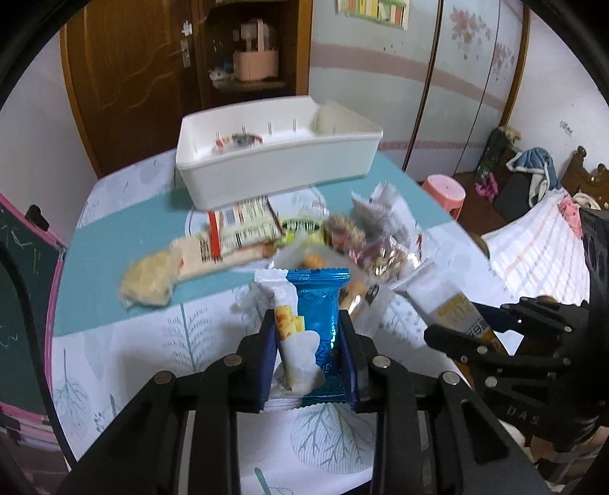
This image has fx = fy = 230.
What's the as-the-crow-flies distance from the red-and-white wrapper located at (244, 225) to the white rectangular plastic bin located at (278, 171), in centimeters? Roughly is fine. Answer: Straight line: 10 cm.
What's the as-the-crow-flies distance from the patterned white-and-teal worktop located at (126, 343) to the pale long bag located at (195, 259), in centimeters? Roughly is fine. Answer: Straight line: 13 cm.
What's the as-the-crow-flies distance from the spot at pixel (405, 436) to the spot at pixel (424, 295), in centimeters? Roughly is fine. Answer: Straight line: 13 cm.
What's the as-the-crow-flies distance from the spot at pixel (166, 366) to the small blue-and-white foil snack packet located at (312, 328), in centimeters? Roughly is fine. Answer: Straight line: 18 cm.
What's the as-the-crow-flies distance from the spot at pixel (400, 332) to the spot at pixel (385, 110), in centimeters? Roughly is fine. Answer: Straight line: 122 cm.
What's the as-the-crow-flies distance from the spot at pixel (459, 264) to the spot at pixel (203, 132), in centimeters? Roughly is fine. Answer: Straight line: 53 cm.
